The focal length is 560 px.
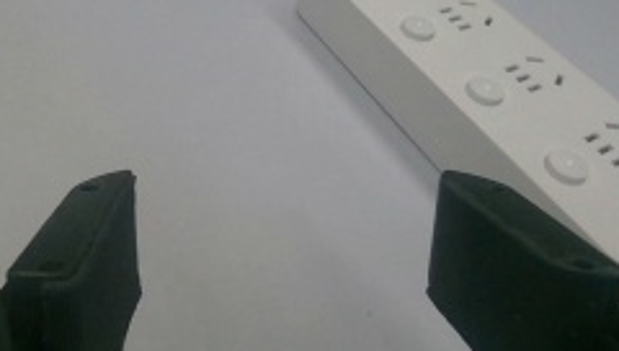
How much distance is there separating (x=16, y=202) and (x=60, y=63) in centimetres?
7.7

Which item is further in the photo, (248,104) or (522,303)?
(248,104)

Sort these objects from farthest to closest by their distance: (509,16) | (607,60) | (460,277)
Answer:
1. (607,60)
2. (509,16)
3. (460,277)

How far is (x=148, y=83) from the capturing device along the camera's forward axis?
241 mm

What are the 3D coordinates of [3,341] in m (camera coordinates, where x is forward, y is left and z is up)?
(0.058, 0.034, -0.019)

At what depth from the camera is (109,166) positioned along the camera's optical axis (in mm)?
208

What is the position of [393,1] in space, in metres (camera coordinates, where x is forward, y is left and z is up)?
(0.260, -0.036, 0.078)

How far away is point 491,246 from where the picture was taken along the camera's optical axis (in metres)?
0.09

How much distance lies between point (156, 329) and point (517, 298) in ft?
0.40

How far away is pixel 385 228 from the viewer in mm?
219

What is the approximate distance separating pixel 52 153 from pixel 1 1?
10.5cm

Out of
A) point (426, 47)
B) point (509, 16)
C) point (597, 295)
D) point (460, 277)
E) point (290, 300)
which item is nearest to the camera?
point (597, 295)

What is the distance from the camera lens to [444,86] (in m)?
0.23

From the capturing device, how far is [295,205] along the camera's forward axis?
0.711 ft

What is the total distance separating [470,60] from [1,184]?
0.19 metres

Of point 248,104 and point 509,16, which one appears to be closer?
point 248,104

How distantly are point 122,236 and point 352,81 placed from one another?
0.20 metres

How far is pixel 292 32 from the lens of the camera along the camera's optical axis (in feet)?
0.93

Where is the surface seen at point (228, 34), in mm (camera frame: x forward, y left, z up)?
(273, 40, 69)

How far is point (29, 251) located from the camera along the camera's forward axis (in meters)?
0.07

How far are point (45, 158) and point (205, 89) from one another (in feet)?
0.25

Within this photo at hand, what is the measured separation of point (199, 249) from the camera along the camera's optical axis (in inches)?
7.69

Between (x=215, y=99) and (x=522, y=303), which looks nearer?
(x=522, y=303)
